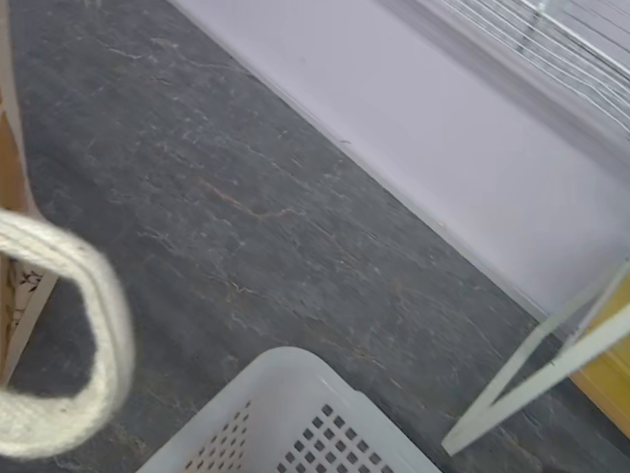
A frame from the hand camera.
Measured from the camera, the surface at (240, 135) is 0.672 m away.
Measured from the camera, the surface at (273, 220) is 0.612 m away.
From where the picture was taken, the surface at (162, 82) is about 0.681 m away.
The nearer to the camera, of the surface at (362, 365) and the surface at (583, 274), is the surface at (362, 365).
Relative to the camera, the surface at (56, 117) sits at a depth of 0.586 m.
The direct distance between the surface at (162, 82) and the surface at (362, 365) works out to 0.395 m.
